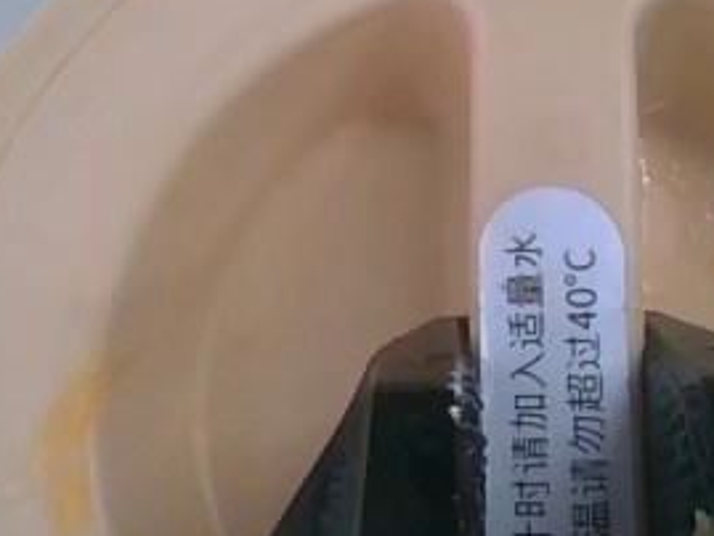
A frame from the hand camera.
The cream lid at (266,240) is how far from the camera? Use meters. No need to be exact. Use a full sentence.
The range from the camera to the cream lid at (266,240) is 0.12 m.
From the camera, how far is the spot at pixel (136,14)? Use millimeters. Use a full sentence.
Seen from the camera, the spot at pixel (136,14) lies at a depth of 111 mm.
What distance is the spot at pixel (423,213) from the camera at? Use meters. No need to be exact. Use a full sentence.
The spot at pixel (423,213) has a depth from the camera of 0.12 m.
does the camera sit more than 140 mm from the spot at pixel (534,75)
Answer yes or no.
no
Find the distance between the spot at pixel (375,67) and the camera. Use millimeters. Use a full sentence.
In this image, the depth of the spot at pixel (375,67) is roughly 116 mm.
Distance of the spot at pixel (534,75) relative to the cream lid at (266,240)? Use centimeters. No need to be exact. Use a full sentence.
Measured in 3D, the distance from the cream lid at (266,240) to the spot at pixel (534,75) is 4 cm.
